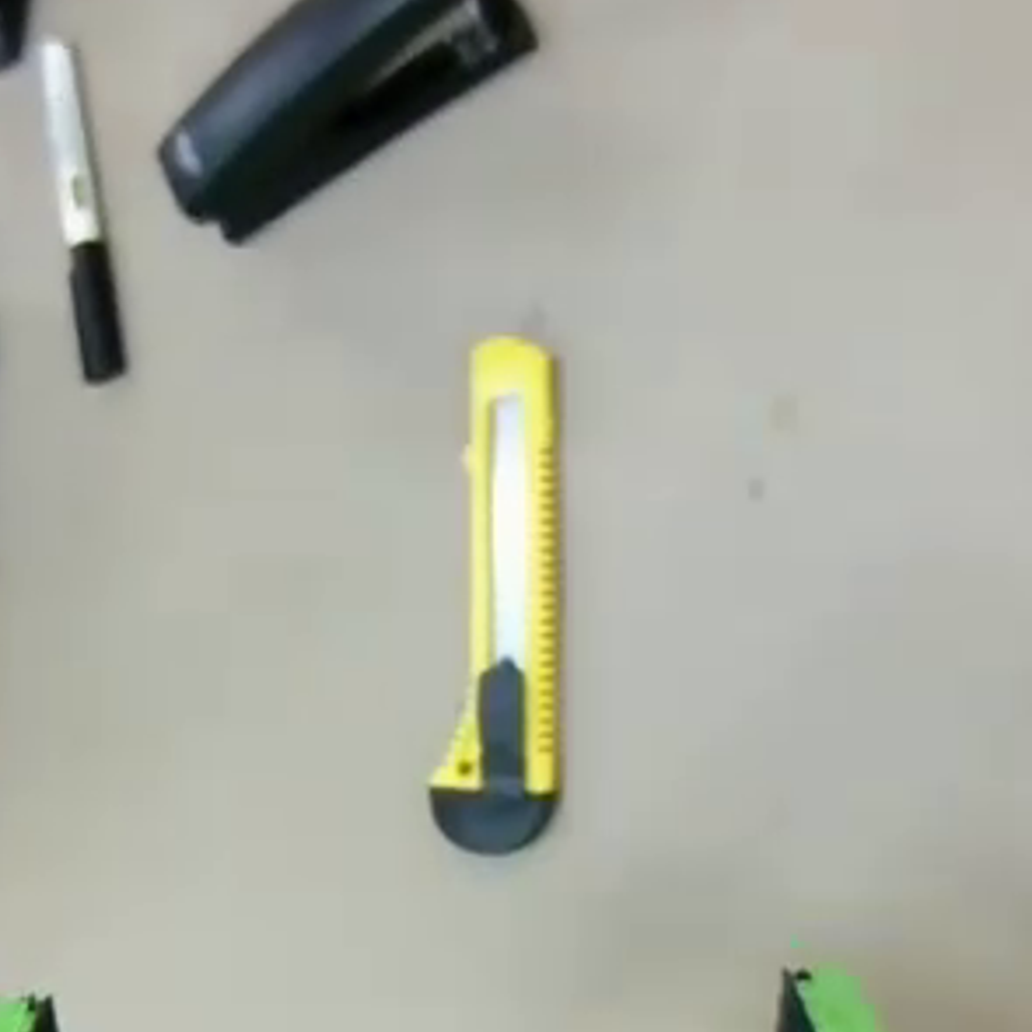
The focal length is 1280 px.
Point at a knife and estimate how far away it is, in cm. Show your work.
Location: (509, 578)
Edge pixels: (495, 337), (495, 855)
Span in pixels = 855 − 337 = 518 px
Physical span ≈ 14.7 cm
Distance from the camera = focal length × physical span ÷ span in pixels = 1280 × 14.7 ÷ 518 = 36.3 cm
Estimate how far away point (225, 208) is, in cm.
37.1
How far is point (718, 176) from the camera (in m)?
0.324
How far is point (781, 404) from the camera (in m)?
0.321
